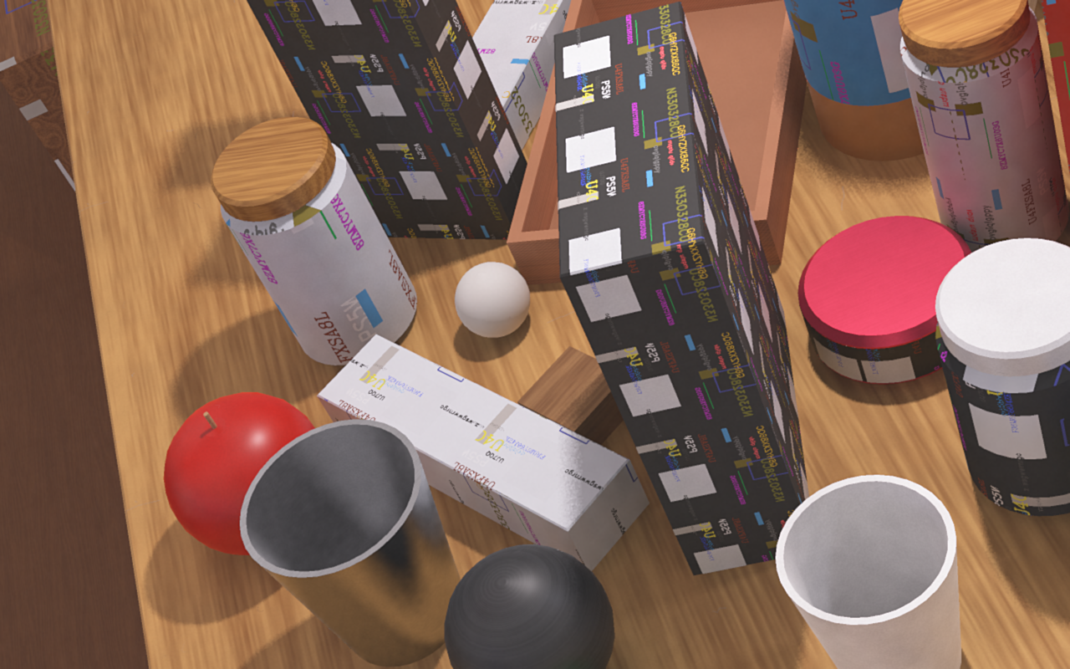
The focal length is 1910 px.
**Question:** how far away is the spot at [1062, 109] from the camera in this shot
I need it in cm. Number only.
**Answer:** 77.1

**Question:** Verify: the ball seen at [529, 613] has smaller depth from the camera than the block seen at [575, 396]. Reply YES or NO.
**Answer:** YES.

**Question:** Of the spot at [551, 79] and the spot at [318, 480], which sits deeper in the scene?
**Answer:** spot at [551, 79]

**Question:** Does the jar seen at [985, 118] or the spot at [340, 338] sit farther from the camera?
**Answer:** spot at [340, 338]

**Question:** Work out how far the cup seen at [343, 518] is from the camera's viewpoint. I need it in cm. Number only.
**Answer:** 90.7

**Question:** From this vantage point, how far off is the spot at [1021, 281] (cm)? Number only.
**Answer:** 78.2

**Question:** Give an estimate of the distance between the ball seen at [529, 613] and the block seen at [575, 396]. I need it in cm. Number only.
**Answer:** 16.5

